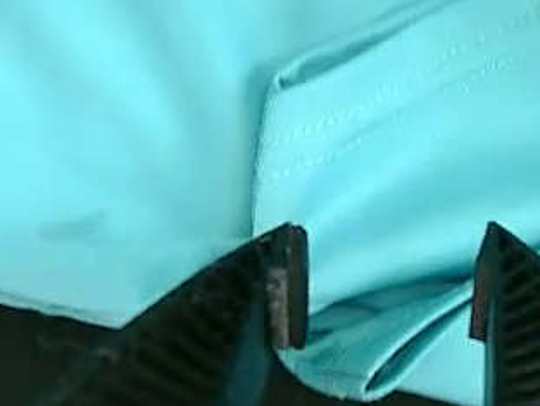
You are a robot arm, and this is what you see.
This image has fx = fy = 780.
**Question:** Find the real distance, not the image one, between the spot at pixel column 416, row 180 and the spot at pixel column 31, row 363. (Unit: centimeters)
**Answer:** 11.9 centimeters

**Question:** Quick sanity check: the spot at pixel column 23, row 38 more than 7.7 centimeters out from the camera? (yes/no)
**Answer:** yes

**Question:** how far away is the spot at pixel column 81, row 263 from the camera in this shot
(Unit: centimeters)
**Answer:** 21.0 centimeters

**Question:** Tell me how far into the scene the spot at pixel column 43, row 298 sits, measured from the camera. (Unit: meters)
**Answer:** 0.214 meters

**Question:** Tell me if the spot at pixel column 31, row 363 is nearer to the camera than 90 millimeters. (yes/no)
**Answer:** no

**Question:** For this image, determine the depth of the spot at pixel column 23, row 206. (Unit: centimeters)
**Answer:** 20.5 centimeters

